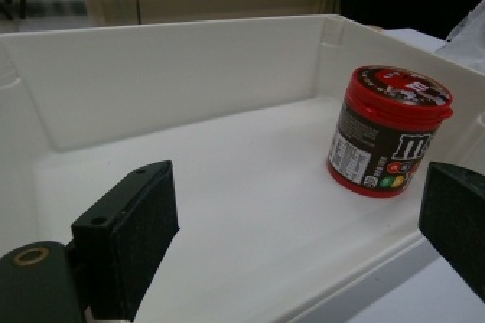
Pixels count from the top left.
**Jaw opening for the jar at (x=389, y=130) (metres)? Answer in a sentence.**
A gripper closing on the jar at (x=389, y=130) needs an opening of about 0.059 metres.

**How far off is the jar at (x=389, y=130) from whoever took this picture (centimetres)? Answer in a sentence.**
Seen from the camera, the jar at (x=389, y=130) lies at a depth of 19.1 centimetres.

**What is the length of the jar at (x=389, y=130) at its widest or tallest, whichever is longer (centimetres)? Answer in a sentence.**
Judging from the image, the jar at (x=389, y=130) is about 9.0 centimetres long.

